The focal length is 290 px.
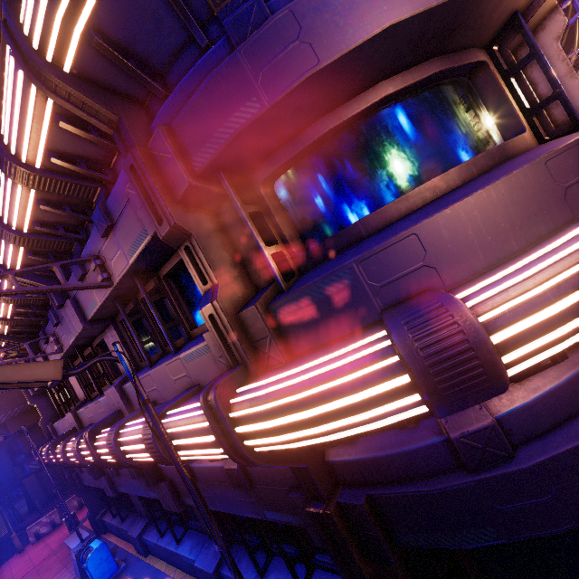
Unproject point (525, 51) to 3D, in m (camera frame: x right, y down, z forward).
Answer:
(3.18, -3.21, 3.90)

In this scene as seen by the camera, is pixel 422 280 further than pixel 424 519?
No

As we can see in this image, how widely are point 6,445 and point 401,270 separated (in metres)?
61.7

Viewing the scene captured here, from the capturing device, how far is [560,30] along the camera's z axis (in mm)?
3664

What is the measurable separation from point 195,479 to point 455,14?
25.9 ft

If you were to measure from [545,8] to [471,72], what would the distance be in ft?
3.47

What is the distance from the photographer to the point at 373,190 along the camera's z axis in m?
3.35

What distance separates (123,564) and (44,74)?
13564 mm

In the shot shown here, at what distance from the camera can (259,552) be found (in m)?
6.25

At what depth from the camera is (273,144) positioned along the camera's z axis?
3262mm

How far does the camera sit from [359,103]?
3141 mm

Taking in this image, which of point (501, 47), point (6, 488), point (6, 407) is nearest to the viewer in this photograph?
point (501, 47)

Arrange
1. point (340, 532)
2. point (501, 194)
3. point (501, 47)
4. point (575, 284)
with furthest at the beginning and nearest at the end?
point (501, 47) → point (340, 532) → point (501, 194) → point (575, 284)

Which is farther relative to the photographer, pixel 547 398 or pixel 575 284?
pixel 547 398

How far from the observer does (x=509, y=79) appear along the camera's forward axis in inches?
141

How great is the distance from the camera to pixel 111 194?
4445 mm

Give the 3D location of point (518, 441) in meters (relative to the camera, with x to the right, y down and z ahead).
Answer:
(2.22, 1.48, 2.81)

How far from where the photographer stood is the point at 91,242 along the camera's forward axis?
5.31 meters

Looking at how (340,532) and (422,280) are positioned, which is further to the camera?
(340,532)

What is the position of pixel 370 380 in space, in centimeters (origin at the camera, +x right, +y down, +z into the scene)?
(62, 70, 222)

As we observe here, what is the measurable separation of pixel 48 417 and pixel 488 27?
18817 mm

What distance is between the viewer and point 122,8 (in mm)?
2887

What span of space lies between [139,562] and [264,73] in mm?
13741
